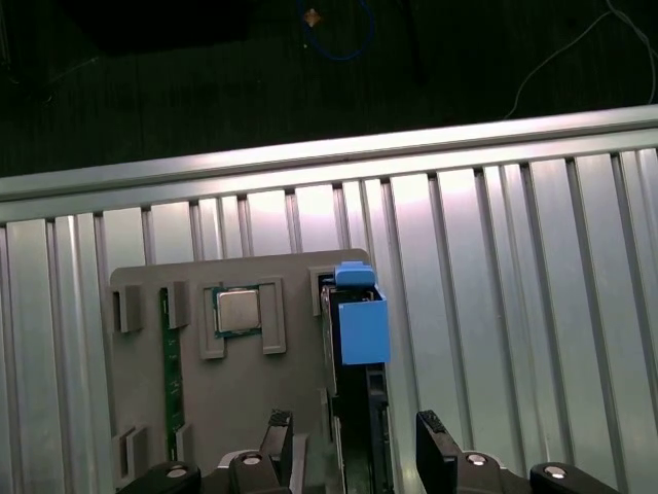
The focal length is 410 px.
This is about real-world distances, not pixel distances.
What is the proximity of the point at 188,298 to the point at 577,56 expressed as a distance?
1382 mm

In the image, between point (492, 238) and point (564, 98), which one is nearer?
point (492, 238)

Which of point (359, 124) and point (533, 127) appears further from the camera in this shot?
point (359, 124)

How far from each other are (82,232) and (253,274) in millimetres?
144

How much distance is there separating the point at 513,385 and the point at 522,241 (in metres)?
0.117

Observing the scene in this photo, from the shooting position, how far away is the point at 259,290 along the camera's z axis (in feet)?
1.027

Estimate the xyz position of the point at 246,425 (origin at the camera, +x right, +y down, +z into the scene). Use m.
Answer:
(-0.064, 0.135, 0.314)

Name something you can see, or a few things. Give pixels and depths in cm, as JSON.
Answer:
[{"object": "green memory stick", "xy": [172, 360], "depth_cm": 30.2}]

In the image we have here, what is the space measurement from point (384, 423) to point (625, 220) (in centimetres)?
29.7

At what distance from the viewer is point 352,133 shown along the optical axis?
1158 mm

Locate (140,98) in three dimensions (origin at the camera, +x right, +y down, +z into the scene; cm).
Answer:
(-54.2, -44.0, 115.8)

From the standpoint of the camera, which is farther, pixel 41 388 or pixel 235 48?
pixel 235 48

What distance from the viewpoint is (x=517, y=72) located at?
119.3cm

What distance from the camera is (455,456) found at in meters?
0.111

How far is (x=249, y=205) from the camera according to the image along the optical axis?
0.333 metres

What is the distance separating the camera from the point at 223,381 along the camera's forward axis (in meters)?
0.316

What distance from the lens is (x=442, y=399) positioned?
12.76 inches

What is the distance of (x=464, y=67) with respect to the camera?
118.7 centimetres
